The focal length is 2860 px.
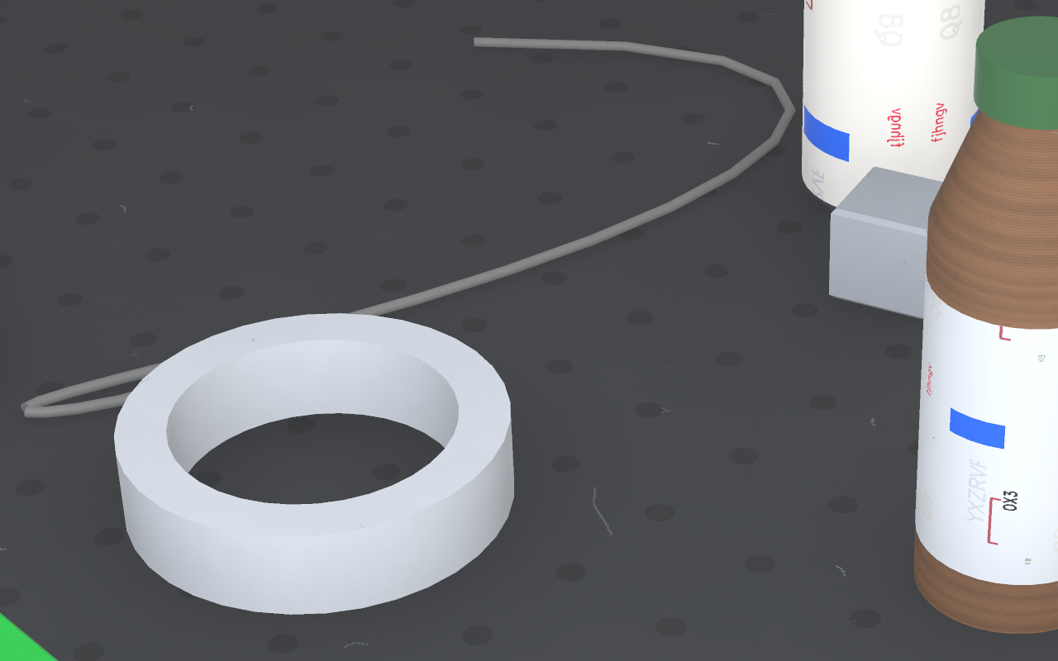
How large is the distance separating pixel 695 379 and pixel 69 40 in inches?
11.99

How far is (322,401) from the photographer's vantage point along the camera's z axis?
2.577 ft

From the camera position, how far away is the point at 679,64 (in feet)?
3.14

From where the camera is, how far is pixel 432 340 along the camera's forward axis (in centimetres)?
77.2

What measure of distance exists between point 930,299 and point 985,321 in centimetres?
1.9

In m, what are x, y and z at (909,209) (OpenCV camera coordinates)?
(0.108, -0.034, 0.811)

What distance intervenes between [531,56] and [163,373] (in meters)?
0.25

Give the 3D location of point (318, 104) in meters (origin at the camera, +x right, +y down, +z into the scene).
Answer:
(-0.069, -0.074, 0.942)

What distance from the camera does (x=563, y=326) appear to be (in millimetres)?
821

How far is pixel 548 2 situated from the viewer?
100.1 centimetres

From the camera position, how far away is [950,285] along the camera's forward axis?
25.79 inches

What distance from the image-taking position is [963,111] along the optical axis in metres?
0.85

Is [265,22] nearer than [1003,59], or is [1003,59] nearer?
[1003,59]

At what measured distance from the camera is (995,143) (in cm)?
63.9

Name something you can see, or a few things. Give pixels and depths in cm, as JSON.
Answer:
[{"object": "cube", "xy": [883, 242], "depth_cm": 80.9}]

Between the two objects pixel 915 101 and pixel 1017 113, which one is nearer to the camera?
pixel 1017 113

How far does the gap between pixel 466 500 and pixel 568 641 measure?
1.80 inches

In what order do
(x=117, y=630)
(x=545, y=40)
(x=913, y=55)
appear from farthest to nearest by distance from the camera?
1. (x=545, y=40)
2. (x=913, y=55)
3. (x=117, y=630)
